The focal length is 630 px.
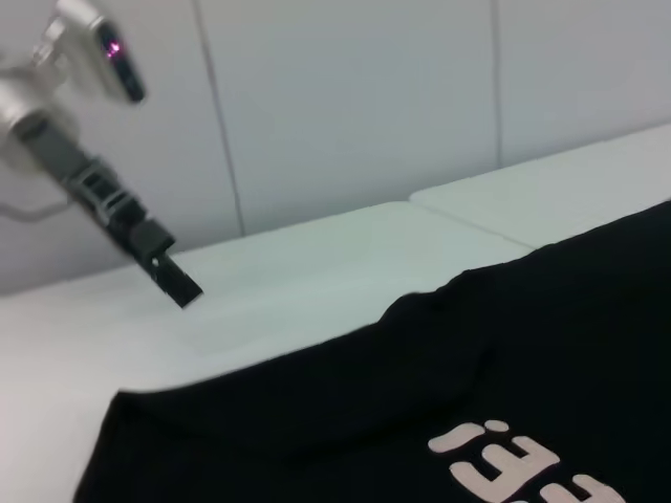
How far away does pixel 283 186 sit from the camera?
32.62 inches

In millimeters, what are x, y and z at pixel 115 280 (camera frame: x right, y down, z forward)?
(-240, 29, 680)

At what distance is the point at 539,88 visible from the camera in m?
0.938

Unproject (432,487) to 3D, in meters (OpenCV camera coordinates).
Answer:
(0.047, 0.121, 0.328)

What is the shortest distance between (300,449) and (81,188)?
0.253 meters

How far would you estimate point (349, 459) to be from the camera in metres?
0.355

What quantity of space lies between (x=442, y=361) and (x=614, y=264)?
222 millimetres

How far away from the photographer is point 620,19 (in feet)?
3.135

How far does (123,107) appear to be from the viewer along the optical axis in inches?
28.66

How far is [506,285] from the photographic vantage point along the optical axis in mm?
552

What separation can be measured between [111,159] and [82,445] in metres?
0.420

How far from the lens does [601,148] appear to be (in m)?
0.974

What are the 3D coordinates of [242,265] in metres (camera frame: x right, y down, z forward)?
(-0.106, 0.013, 0.678)

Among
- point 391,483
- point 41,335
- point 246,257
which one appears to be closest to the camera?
point 391,483

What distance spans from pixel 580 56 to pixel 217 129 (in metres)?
0.552

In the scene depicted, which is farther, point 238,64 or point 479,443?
point 238,64

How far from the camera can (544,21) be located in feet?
2.974

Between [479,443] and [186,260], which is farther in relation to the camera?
[186,260]

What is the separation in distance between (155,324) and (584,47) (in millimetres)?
744

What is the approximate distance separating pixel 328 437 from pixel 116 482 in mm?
120

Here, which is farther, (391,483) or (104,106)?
(104,106)

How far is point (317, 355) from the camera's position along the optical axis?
0.463m

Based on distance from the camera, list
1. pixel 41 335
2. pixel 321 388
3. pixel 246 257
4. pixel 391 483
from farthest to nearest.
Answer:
pixel 246 257 → pixel 41 335 → pixel 321 388 → pixel 391 483
